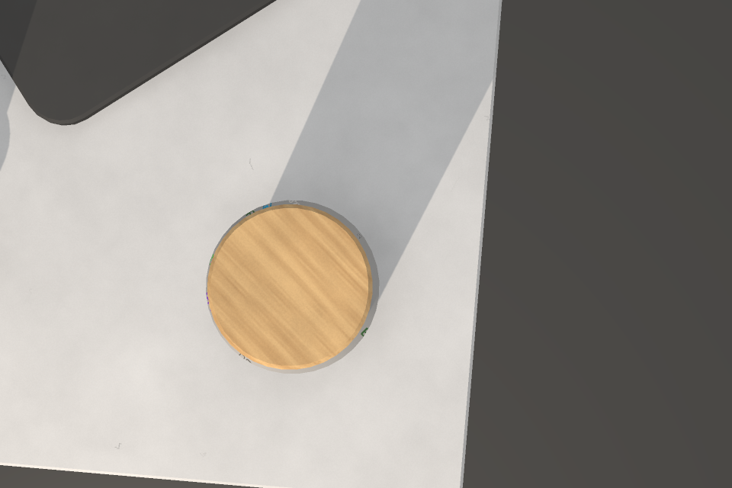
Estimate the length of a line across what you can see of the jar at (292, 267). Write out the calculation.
Physical size ~ 8.5 cm
Edge pixels: (292, 200), (292, 373)
Size in pixels = 373 - 200 = 173 px
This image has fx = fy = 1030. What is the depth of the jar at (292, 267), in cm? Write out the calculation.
Distance from the camera = focal length * physical size / size in pixels = 1030 * 8.5 / 173 = 50.6 cm
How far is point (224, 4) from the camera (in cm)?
65.3
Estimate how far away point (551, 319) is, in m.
1.355
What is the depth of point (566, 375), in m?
1.352
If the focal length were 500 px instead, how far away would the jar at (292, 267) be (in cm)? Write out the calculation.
Distance from the camera = focal length * physical size / size in pixels = 500 * 8.5 / 173 = 24.6 cm
